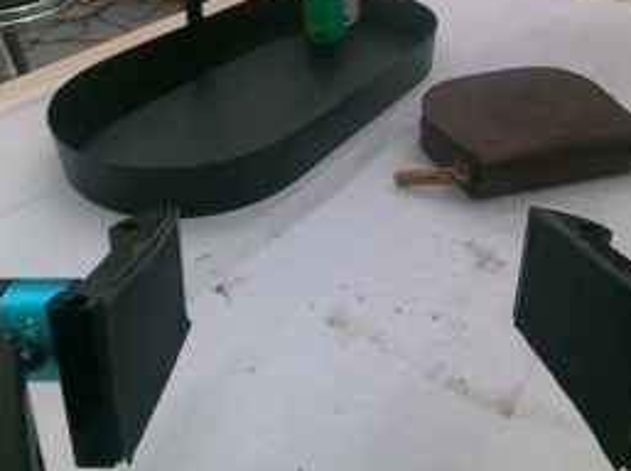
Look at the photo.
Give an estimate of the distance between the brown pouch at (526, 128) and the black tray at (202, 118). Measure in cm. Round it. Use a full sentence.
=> In the real scene, the brown pouch at (526, 128) and the black tray at (202, 118) are separated by 19 centimetres, point to point.
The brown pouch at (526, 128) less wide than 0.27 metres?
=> yes
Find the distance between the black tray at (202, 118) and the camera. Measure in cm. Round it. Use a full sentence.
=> The camera is separated from the black tray at (202, 118) by 34 centimetres.
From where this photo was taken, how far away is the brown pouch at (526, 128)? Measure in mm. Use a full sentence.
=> Relative to the camera, the brown pouch at (526, 128) sits at a depth of 272 millimetres.
